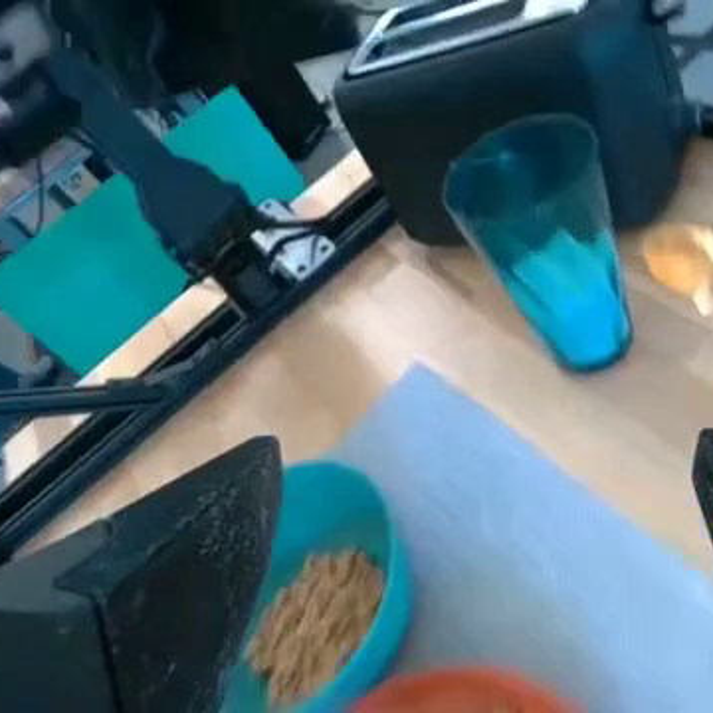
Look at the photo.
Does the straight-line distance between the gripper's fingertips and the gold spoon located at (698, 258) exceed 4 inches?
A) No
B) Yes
B
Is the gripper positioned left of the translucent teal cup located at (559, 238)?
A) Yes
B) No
A
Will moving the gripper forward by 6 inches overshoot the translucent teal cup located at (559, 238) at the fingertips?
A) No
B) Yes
A
